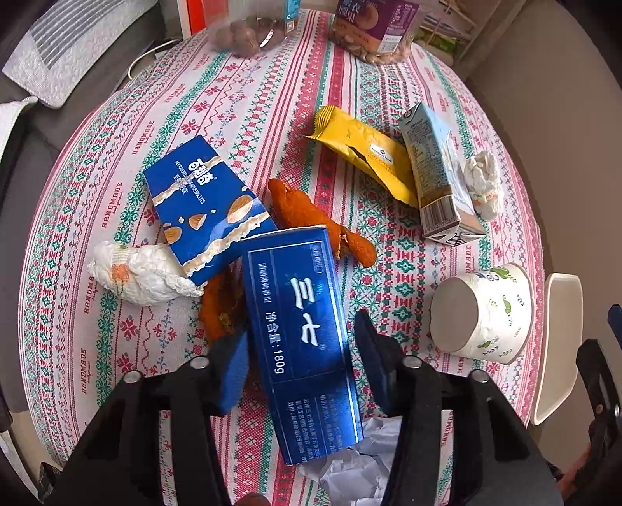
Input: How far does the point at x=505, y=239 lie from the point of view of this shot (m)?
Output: 0.190 metres
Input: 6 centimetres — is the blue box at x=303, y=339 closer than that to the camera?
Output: no
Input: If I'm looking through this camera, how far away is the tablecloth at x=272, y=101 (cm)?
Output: 18.7 centimetres
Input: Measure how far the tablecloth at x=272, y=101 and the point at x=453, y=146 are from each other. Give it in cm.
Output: 17.2 centimetres
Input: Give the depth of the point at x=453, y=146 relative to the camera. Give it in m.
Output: 0.172 metres
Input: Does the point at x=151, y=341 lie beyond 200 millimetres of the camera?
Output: no
